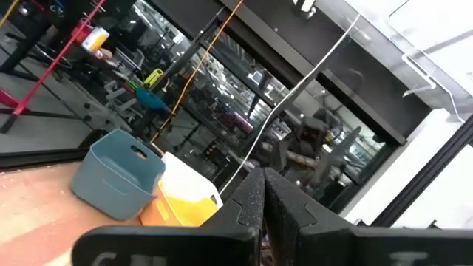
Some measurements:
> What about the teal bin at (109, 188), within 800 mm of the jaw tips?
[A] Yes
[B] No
A
